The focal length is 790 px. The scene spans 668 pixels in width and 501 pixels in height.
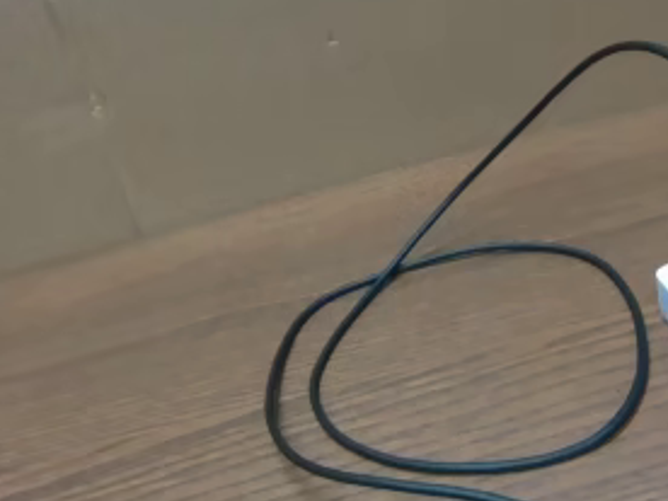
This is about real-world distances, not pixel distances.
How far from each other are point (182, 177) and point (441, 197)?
212 mm

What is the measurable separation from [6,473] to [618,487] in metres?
0.313

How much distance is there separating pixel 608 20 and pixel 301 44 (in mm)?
233

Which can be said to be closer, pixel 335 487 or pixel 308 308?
pixel 335 487

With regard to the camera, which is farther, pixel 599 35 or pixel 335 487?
pixel 599 35

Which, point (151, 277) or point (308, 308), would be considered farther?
point (151, 277)

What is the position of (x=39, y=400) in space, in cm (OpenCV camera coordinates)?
(-18.1, 9.2, 48.3)

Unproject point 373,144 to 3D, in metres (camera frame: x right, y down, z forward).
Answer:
(0.032, -0.086, 0.625)

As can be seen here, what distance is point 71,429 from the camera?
0.446 metres

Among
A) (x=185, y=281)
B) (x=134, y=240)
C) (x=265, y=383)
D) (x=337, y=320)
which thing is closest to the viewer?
(x=265, y=383)

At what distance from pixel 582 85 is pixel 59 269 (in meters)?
0.444

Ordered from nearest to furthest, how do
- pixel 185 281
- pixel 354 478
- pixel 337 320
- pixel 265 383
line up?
1. pixel 354 478
2. pixel 265 383
3. pixel 337 320
4. pixel 185 281

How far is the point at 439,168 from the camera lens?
613 millimetres

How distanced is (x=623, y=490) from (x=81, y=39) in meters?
0.477

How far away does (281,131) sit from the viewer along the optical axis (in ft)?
2.030

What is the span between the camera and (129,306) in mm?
557

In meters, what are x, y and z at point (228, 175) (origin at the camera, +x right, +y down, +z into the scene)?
(-0.086, -0.061, 0.633)

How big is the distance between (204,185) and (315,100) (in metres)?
0.115

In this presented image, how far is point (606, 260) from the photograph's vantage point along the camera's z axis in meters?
0.448

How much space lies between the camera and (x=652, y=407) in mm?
345

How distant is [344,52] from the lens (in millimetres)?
592

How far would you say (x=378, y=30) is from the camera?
0.585 m

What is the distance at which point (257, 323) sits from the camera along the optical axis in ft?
1.614
